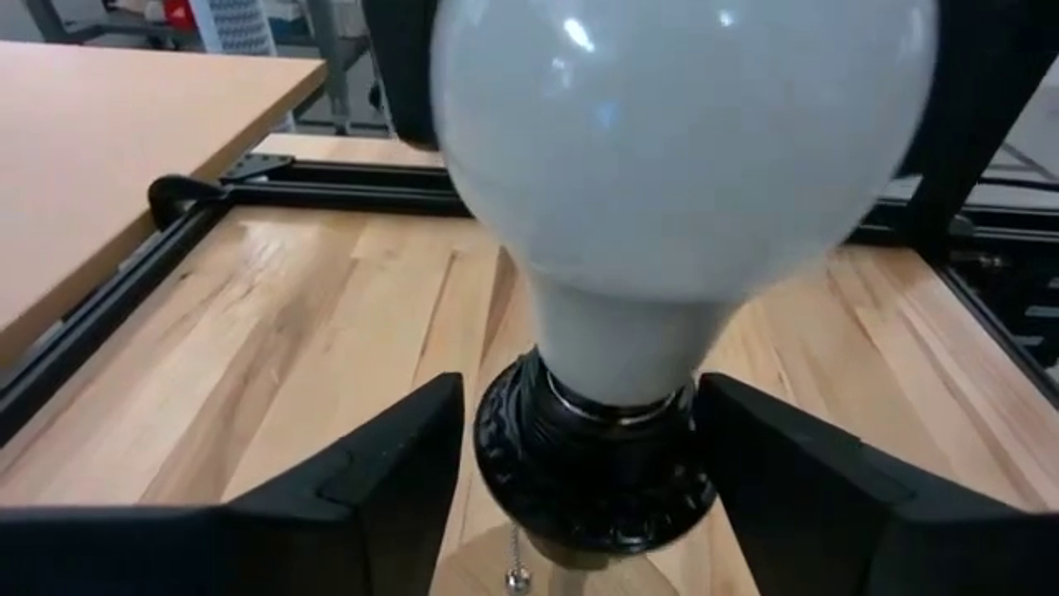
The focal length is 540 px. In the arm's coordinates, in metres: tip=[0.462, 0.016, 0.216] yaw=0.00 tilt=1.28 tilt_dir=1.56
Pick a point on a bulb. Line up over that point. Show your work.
Bulb: pixel (674, 133)
Spot straight below the gripper: below the picture
Gap right in the picture ≈ 0.000 m
Gap up in the picture ≈ -0.028 m (as if seen from straight overhead; perspective puts the point's pixel above the landing spot)
Picture right, in the arm's axes = (cos(yaw), sin(yaw)) = (cos(0.00), sin(0.00)) = (1.000, 0.000)
Picture up, in the arm's axes = (-sin(yaw), cos(yaw)) = (0.000, 1.000)
Move = gap right × picture right + gap up × picture up = 0.000 × (1.000, 0.000) + (-0.028) × (0.000, 1.000) = (0.000, -0.028) m
Goal = tip + move = (0.462, 0.016) + (0.000, -0.028) = (0.462, -0.012) m
Length of the move = √(0.000² + (-0.028)²) = 0.028 m
Lined up before moving (within 0.02 m)? 0.028 ≥ 0.02, so no
